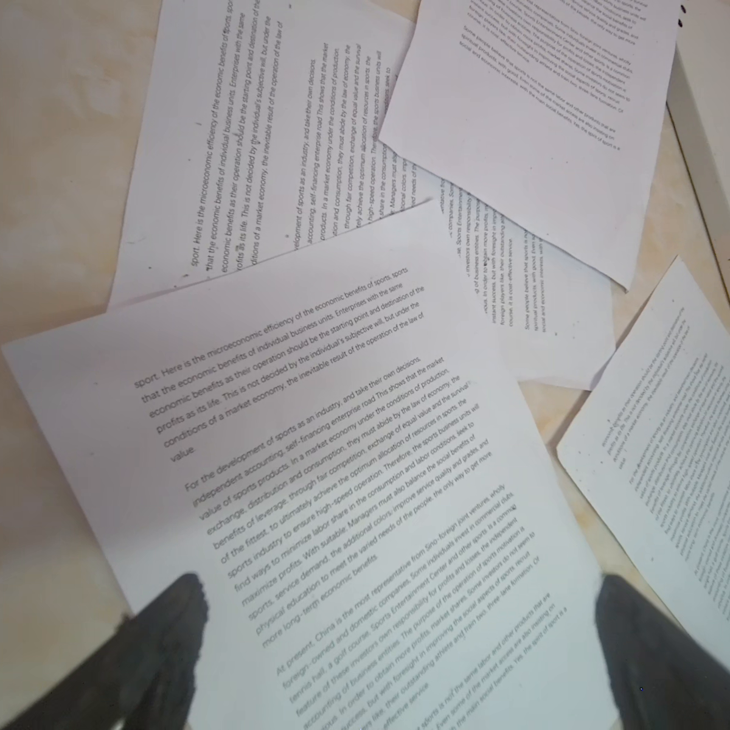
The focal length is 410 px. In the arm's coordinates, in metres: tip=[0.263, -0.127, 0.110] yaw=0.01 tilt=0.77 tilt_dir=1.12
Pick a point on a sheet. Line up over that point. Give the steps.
Sheet: pixel (681, 454)
Going straight down, the gripper lands at: (304, 530)
Gap right in the image ≈ 0.270 m
Gap up in the image ≈ 0.029 m
Image right, in the arm's axes = (cos(yaw), sin(yaw)) = (cos(0.01), sin(0.01)) = (1.000, 0.010)
Image up, in the arm's axes = (-sin(yaw), cos(yaw)) = (-0.010, 1.000)
Move = gap right × image right + gap up × image up = 0.270 × (1.000, 0.010) + 0.029 × (-0.010, 1.000) = (0.270, 0.032) m
Goal = tip + move = (0.263, -0.127) + (0.270, 0.032) = (0.533, -0.095) m
Distance to move = √(0.270² + 0.032²) = 0.272 m
Lined up before the move (within 0.02 m)? 0.272 ≥ 0.02, so no
